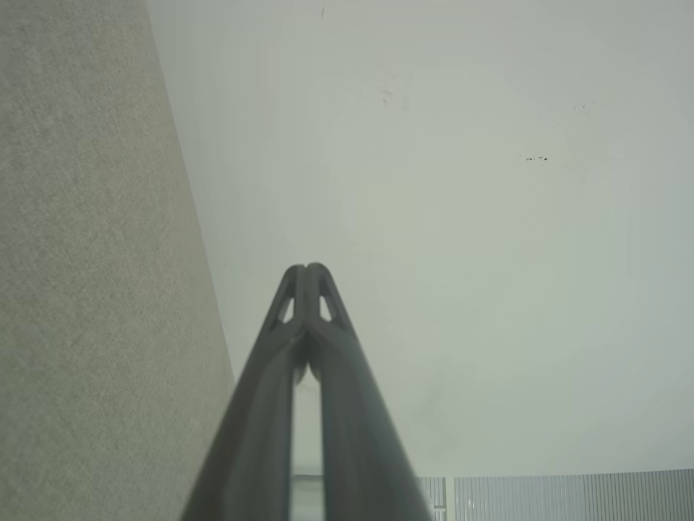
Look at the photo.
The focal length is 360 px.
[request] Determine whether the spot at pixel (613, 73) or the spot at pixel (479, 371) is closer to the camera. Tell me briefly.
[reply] The spot at pixel (613, 73), I think.
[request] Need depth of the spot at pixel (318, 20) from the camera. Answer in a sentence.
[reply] Its depth is about 44.8 centimeters.
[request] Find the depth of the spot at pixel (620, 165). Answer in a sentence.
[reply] It's 59.0 centimeters away.
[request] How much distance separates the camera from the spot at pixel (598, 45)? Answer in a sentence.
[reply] That's 48.2 centimeters.
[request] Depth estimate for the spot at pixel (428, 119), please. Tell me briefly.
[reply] Close to 53.0 centimeters.
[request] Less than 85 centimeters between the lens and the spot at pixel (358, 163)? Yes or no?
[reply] yes
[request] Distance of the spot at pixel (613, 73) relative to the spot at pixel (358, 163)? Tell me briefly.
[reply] roughly 38.2 centimeters
